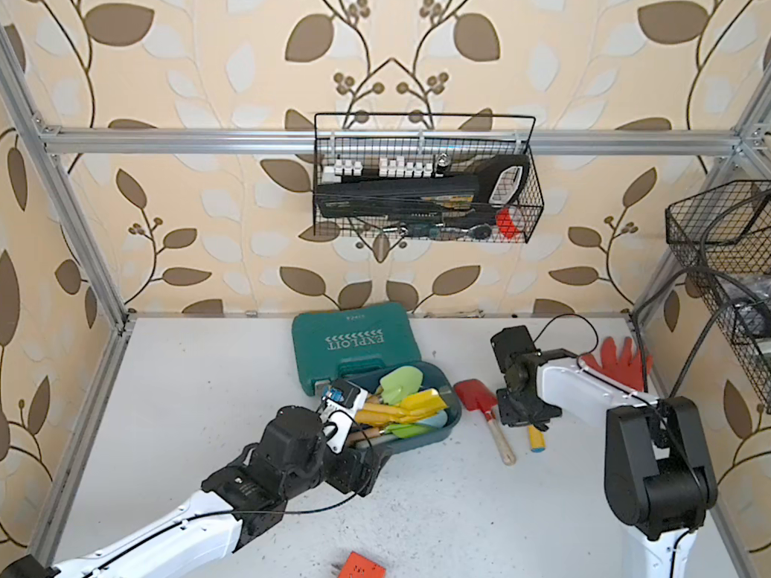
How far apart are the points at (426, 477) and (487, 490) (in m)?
0.110
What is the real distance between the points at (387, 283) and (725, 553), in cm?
78.4
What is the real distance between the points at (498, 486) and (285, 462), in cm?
49.2
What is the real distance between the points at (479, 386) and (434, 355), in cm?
11.7
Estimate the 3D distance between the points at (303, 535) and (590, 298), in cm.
80.9
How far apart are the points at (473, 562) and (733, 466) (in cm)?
51.7
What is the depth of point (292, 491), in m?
0.662
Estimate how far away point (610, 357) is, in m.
1.150
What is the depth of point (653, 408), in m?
0.601
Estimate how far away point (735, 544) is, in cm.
95.1
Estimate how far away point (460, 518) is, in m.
0.930
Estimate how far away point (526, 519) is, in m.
0.932
